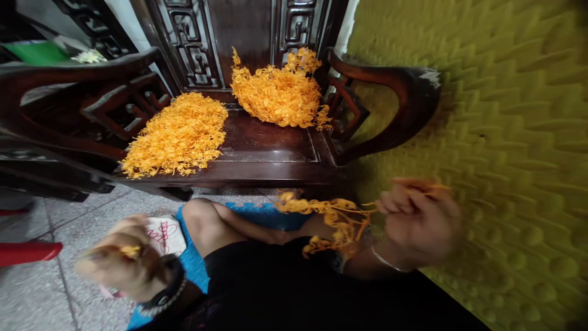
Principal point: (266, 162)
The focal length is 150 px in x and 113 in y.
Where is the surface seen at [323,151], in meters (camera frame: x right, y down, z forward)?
(0.172, -0.045, 0.438)

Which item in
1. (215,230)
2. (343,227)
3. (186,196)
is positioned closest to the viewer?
(343,227)

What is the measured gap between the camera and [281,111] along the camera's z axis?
446mm

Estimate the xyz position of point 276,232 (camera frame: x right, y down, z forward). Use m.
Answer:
(0.034, 0.334, 0.525)

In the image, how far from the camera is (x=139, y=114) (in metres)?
0.423

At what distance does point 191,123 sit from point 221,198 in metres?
0.456

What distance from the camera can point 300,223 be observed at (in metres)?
0.609

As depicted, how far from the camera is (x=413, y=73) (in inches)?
7.63

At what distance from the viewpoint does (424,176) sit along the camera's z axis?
0.259m

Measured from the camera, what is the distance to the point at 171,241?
0.504 m

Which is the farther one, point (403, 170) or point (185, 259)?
point (185, 259)

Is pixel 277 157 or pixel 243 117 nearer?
pixel 277 157

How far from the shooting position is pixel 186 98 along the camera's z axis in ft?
1.737

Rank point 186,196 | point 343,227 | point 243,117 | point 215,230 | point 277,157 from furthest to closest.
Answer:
point 186,196 → point 243,117 → point 215,230 → point 277,157 → point 343,227

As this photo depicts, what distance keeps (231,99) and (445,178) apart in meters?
0.704

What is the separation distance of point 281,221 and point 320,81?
71.9cm

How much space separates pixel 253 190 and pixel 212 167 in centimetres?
35.9

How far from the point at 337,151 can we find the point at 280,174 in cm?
18.3

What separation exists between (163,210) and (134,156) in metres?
0.405

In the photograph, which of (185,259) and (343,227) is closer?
(343,227)

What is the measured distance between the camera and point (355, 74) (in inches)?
12.26

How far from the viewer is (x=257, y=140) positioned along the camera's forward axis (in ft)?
1.559

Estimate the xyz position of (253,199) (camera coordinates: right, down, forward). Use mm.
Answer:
(-61, 224, 665)
